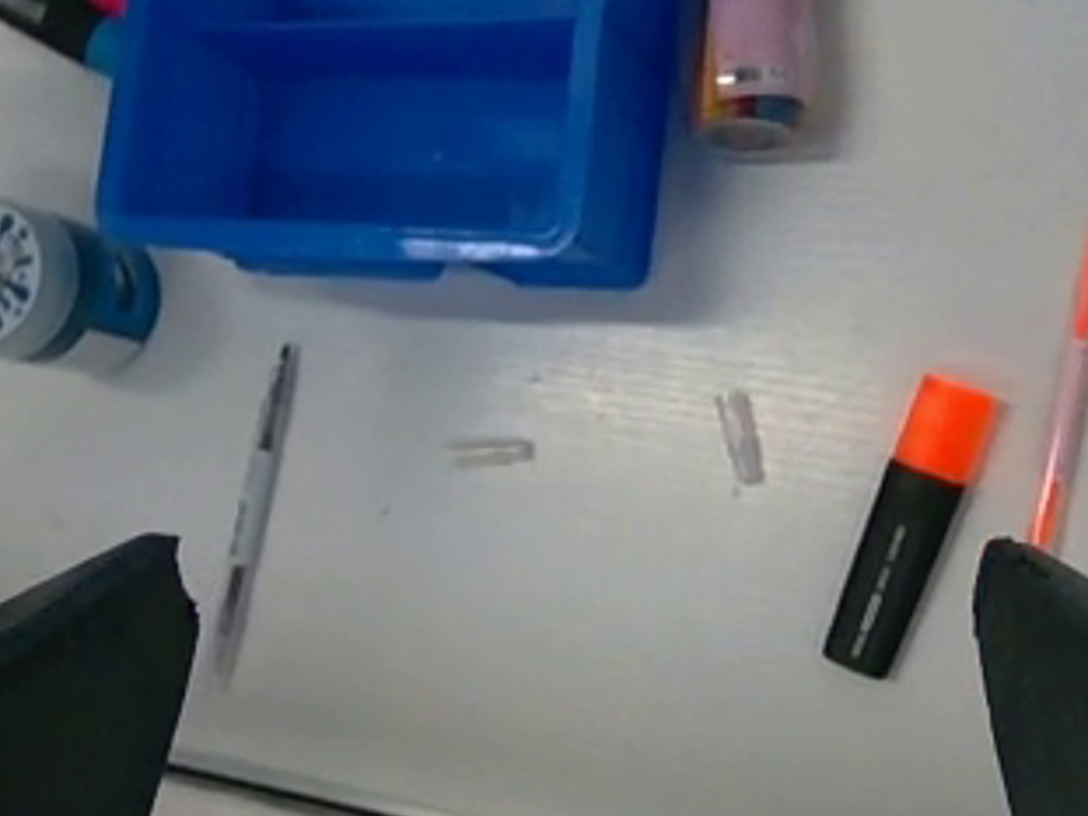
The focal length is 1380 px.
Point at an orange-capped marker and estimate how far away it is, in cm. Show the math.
Position in the image: (956, 418)
Endpoints: (852, 666), (966, 387)
Size in pixels = sqrt((966 - 852)**2 + (666 - 387)**2) = 301 px
Real size ~ 10.3 cm
Depth = focal length * real size / size in pixels = 1380 * 10.3 / 301 = 47.2 cm
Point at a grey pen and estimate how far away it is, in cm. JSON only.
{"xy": [257, 506], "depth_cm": 57.0}
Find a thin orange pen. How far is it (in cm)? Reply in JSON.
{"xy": [1079, 365], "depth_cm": 46.2}
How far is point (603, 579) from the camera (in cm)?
51.7
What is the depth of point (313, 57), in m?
0.557
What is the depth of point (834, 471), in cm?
49.1
